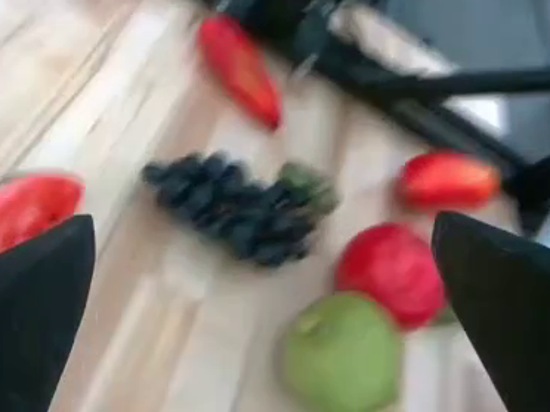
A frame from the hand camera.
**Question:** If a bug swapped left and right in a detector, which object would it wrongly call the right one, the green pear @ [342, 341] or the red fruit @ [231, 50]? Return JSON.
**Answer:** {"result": "the red fruit"}

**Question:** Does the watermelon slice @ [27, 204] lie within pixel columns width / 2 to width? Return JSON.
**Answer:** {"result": "no"}

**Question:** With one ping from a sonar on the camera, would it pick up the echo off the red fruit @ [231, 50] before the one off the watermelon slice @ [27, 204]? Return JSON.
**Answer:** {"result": "no"}

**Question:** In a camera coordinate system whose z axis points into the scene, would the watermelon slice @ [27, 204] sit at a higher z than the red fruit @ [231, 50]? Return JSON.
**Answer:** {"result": "no"}

